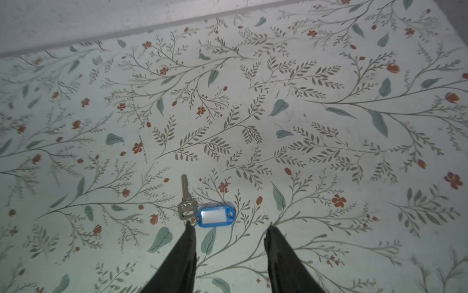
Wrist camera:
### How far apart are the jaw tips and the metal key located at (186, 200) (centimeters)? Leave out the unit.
13.4

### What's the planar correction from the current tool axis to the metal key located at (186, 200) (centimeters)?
5.8 left; 7.1 down

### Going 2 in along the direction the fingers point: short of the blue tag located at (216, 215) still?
Yes.

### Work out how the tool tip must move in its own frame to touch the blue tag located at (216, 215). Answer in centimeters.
1.8 left; 7.8 down; 8.0 forward

